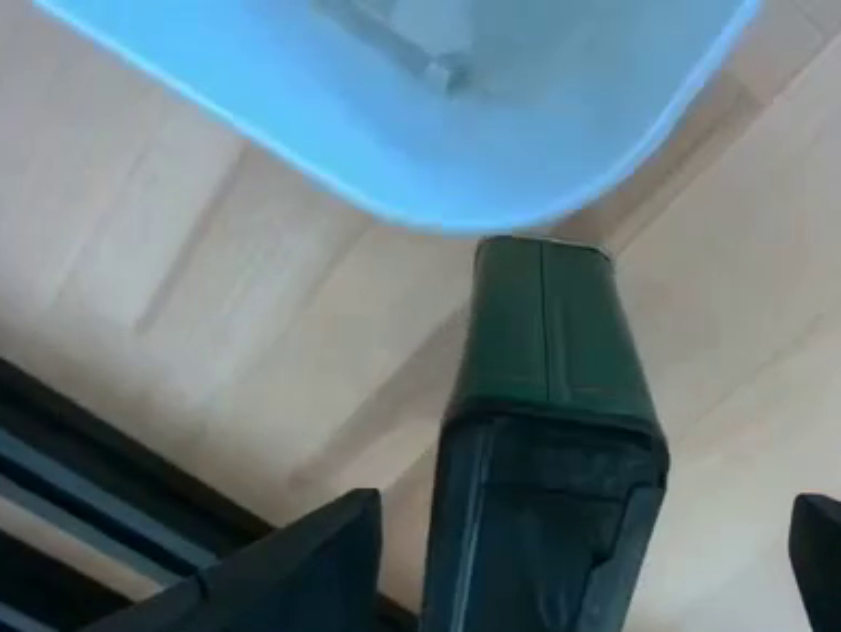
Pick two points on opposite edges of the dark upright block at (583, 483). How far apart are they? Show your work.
Real size ≈ 3.1 cm
Endpoints: (437, 467), (662, 492)
Size in the image = √((662 − 437)² + (492 − 467)²) = 226 px
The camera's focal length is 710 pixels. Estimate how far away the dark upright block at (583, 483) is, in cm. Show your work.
Distance from the camera = focal length × real size / size in the image = 710 × 3.1 / 226 = 9.7 cm
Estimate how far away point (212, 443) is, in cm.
19.0
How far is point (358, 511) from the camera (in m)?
0.096
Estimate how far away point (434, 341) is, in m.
0.174
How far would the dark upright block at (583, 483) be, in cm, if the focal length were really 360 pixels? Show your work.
Distance from the camera = focal length × real size / size in the image = 360 × 3.1 / 226 = 4.9 cm
